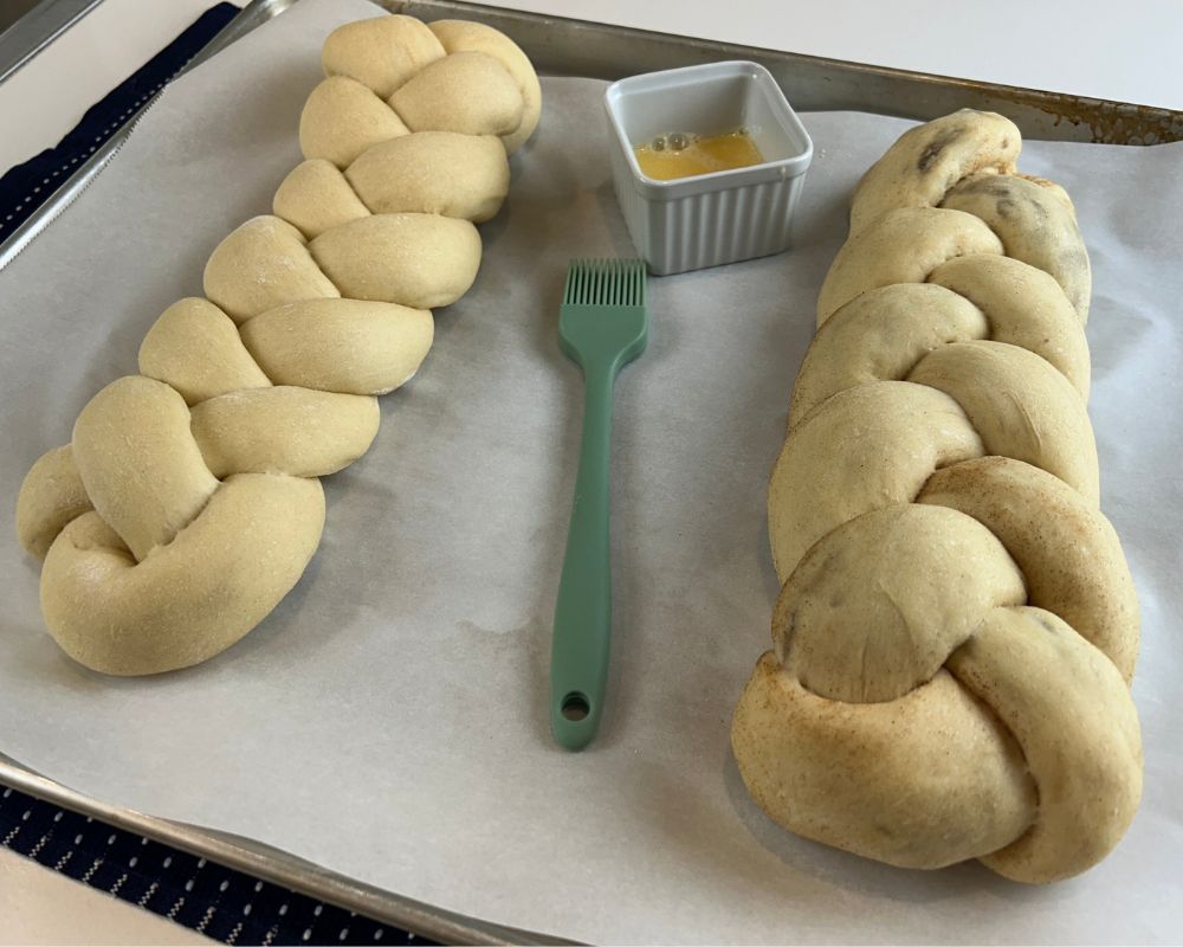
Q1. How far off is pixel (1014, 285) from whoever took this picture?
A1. The camera sees pixel (1014, 285) at a depth of 477 mm.

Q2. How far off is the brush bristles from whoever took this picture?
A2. The camera sees the brush bristles at a depth of 570 mm.

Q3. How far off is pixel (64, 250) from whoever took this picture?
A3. The camera sees pixel (64, 250) at a depth of 576 mm.

